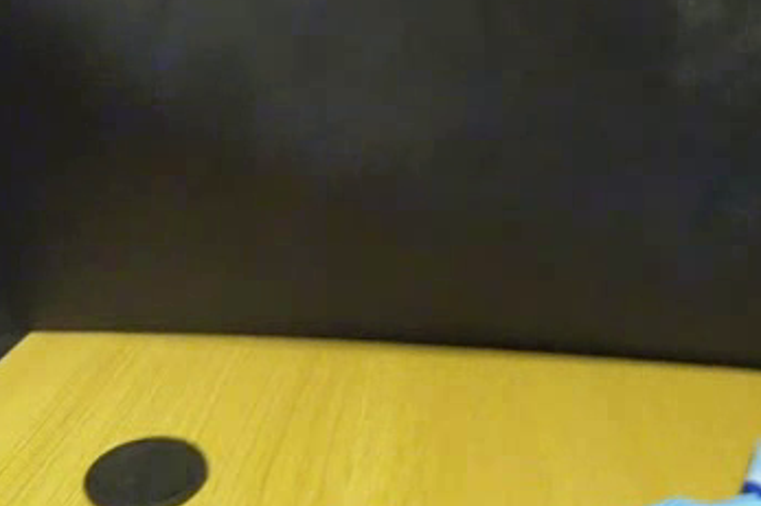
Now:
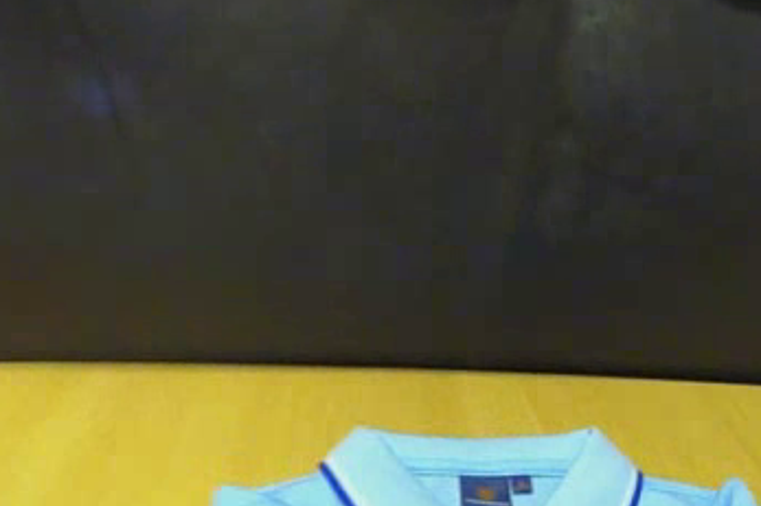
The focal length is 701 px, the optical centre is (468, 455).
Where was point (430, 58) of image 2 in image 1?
out of view
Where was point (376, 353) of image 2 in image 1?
[748, 347]
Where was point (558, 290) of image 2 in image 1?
out of view
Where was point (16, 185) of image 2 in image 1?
[325, 93]
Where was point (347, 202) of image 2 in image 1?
[758, 173]
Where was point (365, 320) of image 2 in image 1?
[747, 309]
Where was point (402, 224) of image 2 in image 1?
out of view
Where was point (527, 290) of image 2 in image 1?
out of view
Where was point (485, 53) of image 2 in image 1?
out of view
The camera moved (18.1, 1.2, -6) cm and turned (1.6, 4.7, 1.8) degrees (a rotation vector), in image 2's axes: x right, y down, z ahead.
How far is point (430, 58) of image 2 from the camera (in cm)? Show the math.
In image 1: out of view, so can't triangulate
Depth ≈ 32.8 cm
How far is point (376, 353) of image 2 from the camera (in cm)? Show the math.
In image 1: (748, 347)
Lens distortion: too large to triangulate
Depth ≈ 43.6 cm
